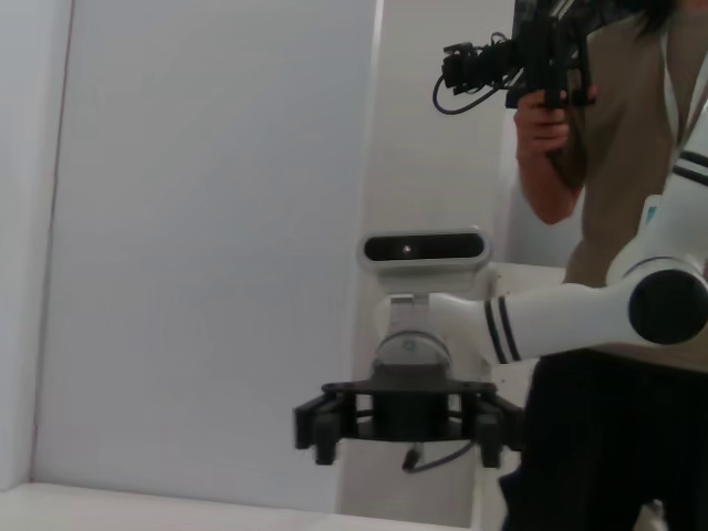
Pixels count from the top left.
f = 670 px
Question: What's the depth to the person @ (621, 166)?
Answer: 1024 mm

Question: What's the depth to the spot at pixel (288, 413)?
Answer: 868 mm

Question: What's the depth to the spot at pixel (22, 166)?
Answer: 799 mm

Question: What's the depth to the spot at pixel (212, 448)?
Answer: 870 mm

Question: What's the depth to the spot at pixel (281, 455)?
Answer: 866 mm

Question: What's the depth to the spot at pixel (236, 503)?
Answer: 867 mm

